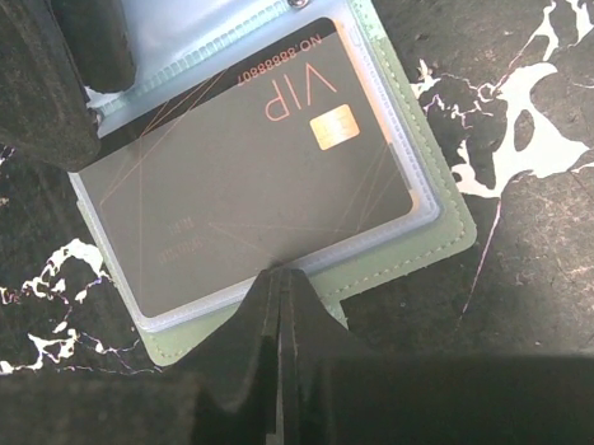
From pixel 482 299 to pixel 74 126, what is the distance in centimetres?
11.0

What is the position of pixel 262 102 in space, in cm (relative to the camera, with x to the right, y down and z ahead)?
(-0.9, -3.2, 14.4)

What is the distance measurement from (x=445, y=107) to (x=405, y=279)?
0.153 ft

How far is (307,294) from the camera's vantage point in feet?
0.389

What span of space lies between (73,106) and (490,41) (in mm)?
100

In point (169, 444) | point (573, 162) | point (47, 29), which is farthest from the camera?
point (573, 162)

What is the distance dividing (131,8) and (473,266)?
118mm

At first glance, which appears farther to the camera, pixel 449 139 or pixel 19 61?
pixel 449 139

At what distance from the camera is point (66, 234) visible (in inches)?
7.00

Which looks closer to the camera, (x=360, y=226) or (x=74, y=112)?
(x=74, y=112)

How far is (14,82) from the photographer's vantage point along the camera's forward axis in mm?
112

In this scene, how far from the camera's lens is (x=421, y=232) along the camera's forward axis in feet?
0.465

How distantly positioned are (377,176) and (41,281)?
0.118 meters

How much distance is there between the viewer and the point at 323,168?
0.142m

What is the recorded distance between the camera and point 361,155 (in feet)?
0.458

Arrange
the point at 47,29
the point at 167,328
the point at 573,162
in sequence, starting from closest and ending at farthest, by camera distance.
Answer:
the point at 47,29 → the point at 573,162 → the point at 167,328

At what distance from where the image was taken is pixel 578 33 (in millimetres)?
131

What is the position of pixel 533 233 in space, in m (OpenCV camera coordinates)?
(0.060, 0.003, 0.140)

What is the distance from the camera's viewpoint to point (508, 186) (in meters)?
0.140

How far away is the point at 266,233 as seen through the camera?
15.0 cm

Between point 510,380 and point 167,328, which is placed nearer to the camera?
point 510,380

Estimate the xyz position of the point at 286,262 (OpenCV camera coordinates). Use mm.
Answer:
(-3, 11, 150)

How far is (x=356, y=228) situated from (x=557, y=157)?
0.053 meters
